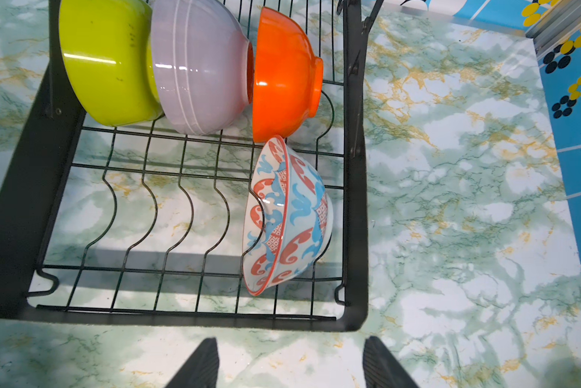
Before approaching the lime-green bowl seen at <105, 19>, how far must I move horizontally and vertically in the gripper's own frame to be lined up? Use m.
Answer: It's 0.135 metres left and 0.121 metres up in the gripper's frame.
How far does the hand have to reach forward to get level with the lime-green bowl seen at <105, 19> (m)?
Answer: 0.162 metres.
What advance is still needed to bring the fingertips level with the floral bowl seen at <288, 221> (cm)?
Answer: Estimated 7.6 centimetres.
